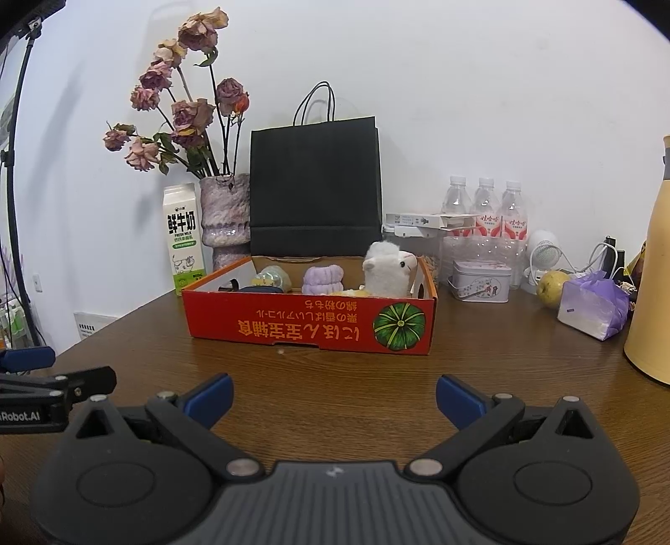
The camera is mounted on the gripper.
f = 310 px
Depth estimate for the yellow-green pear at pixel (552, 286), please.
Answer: 44 centimeters
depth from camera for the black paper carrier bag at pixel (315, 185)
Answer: 53 centimeters
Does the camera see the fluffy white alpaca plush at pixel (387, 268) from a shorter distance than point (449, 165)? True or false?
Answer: true
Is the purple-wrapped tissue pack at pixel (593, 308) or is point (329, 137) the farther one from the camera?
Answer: point (329, 137)
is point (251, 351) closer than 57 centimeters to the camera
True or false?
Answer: true
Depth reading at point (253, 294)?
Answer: 36 centimeters
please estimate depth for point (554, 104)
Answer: 46 centimeters
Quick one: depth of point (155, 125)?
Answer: 65 centimeters
